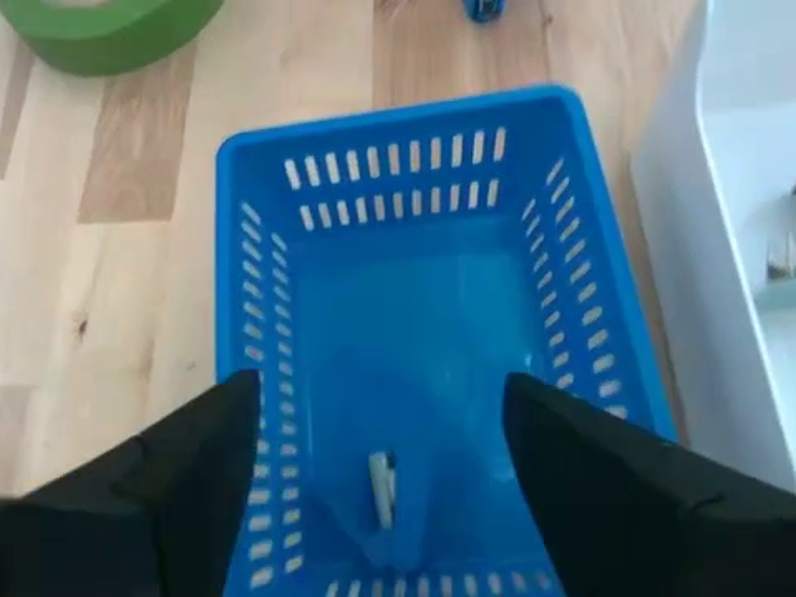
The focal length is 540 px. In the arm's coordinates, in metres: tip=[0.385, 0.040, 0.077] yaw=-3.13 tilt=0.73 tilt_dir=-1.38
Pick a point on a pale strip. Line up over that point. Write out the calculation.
Pale strip: at (382, 491)
Going straight down, the gripper lands at: (401, 438)
Error right in the picture ≈ -0.006 m
Error up in the picture ≈ -0.018 m
Picture right, in the arm's axes = (cos(yaw), sin(yaw)) = (cos(-3.13), sin(-3.13)) = (-1.000, -0.012)
Picture up, in the arm's axes = (-sin(yaw), cos(yaw)) = (0.012, -1.000)
Move = error right · picture right + error up · picture up = -0.006 · (-1.000, -0.012) + (-0.018) · (0.012, -1.000) = (0.006, 0.018) m
Goal = tip + move = (0.385, 0.040) + (0.006, 0.018) = (0.391, 0.058) m
Distance to move = √(0.006² + 0.018²) = 0.019 m
Already lined up (within 0.02 m)? 0.019 < 0.02, so yes
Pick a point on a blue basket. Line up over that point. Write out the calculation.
Blue basket: at (431, 315)
Going straight down, the gripper lands at: (401, 438)
Error right in the picture ≈ 0.013 m
Error up in the picture ≈ 0.044 m
Picture right, in the arm's axes = (cos(yaw), sin(yaw)) = (cos(-3.13), sin(-3.13)) = (-1.000, -0.012)
Picture up, in the arm's axes = (-sin(yaw), cos(yaw)) = (0.012, -1.000)
Move = error right · picture right + error up · picture up = 0.013 · (-1.000, -0.012) + 0.044 · (0.012, -1.000) = (-0.012, -0.044) m
Goal = tip + move = (0.385, 0.040) + (-0.012, -0.044) = (0.373, -0.004) m
Distance to move = √((-0.012)² + (-0.044)²) = 0.046 m
Already lined up (within 0.02 m)? 0.046 ≥ 0.02, so no
